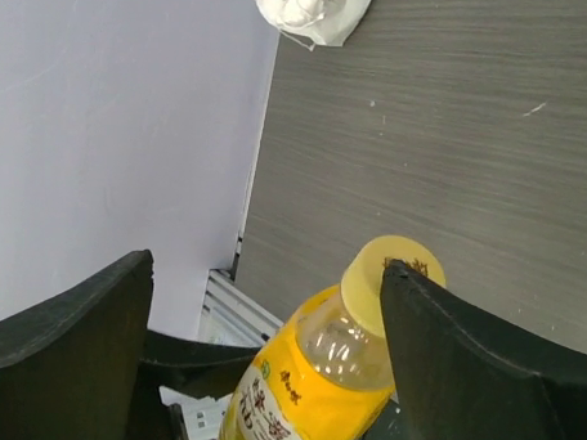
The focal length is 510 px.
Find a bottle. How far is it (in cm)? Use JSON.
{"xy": [318, 384], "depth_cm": 19.5}
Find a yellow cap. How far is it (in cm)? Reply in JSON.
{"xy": [362, 281], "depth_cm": 17.4}
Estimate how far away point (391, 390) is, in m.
0.199
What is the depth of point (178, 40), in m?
0.779
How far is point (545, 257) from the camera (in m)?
0.489
